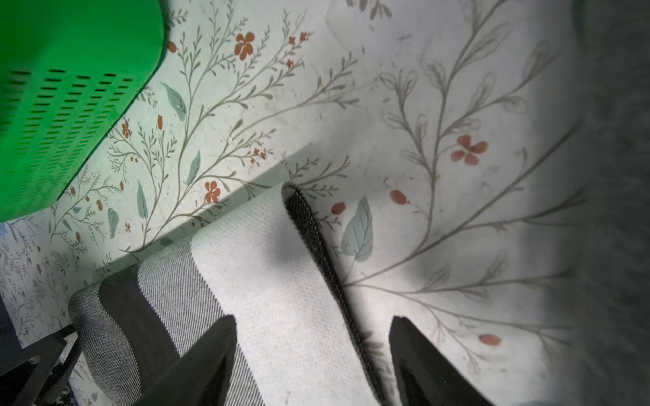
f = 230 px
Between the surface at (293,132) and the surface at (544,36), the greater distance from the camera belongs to the surface at (293,132).
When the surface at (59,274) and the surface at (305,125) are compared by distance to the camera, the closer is the surface at (305,125).
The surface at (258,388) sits 147 millimetres from the camera.
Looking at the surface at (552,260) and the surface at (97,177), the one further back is the surface at (97,177).
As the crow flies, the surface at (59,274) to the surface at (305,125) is 429 millimetres.
